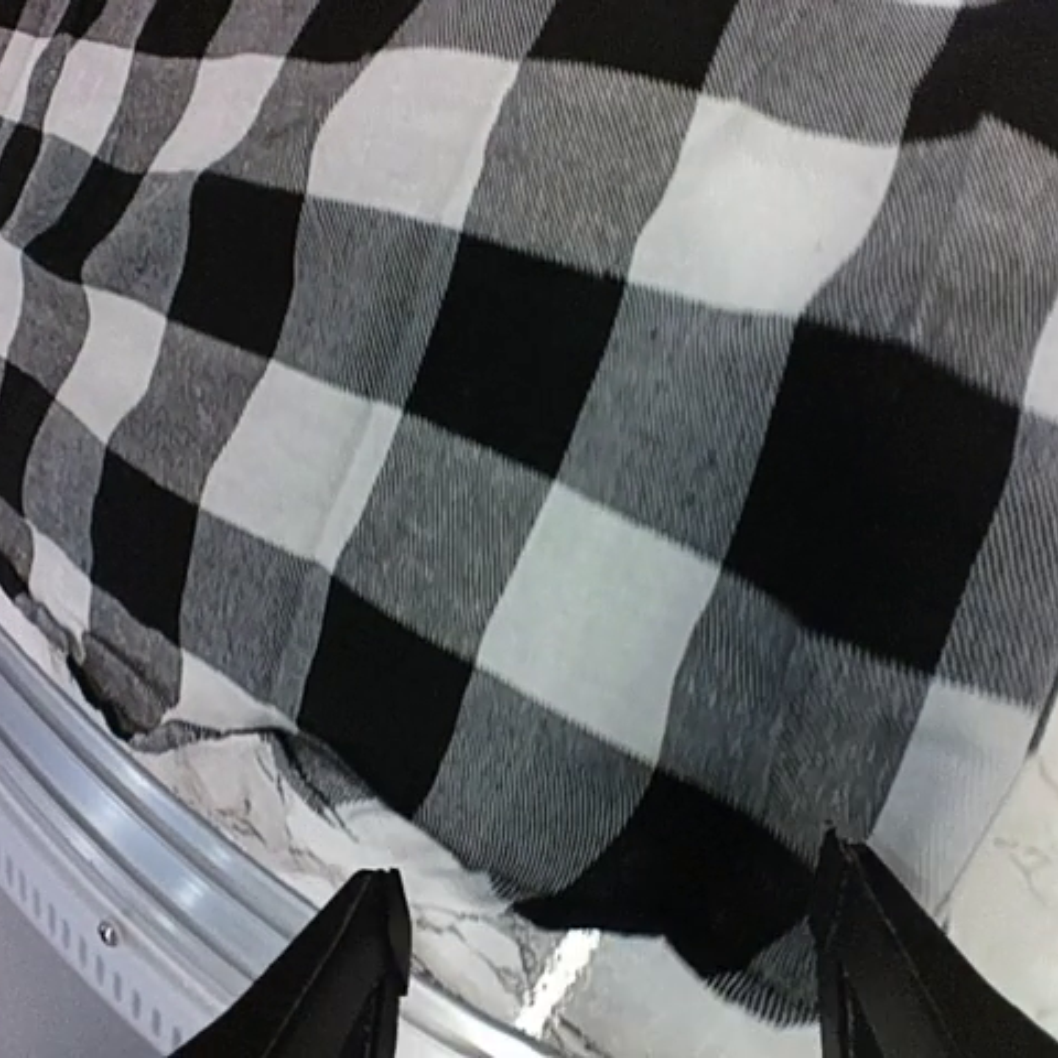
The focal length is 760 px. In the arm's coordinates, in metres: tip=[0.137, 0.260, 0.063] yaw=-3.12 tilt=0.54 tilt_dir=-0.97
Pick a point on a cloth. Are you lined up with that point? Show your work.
Cloth: at (565, 413)
Going straight down, the gripper lands at: (661, 798)
Gap right in the image ≈ -0.018 m
Gap up in the image ≈ 0.071 m
Image right, in the arm's axes = (cos(yaw), sin(yaw)) = (cos(-3.12), sin(-3.12)) = (-1.000, -0.022)
Image up, in the arm's axes = (-sin(yaw), cos(yaw)) = (0.022, -1.000)
Move = gap right · image right + gap up · image up = -0.018 · (-1.000, -0.022) + 0.071 · (0.022, -1.000) = (0.020, -0.071) m
New position = tip + move = (0.137, 0.260) + (0.020, -0.071) = (0.157, 0.189) m
Length of the move = √(0.020² + (-0.071)²) = 0.074 m
Lined up (within 0.02 m)? 0.074 ≥ 0.02, so no
